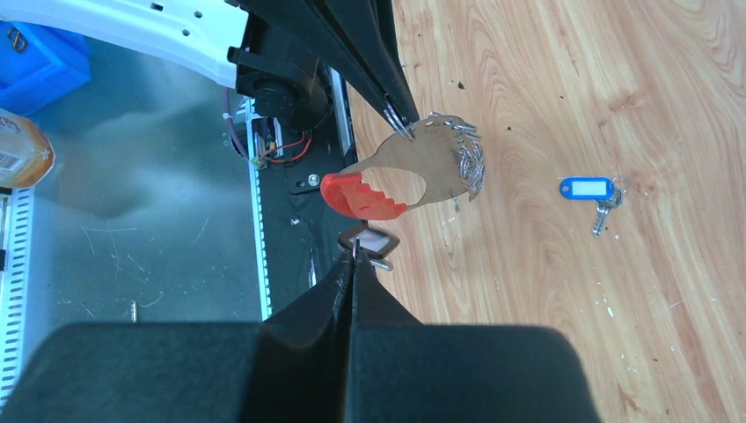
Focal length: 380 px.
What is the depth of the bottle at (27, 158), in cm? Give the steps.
Real size ≈ 9.1 cm
Edges: (27, 120), (27, 187)
Size in pixels = 187 - 120 = 67 px
Depth = focal length × real size / size in pixels = 380 × 9.1 / 67 = 51.6 cm
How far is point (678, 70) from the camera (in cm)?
37.7
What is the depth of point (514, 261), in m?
0.37
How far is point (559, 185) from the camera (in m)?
0.38
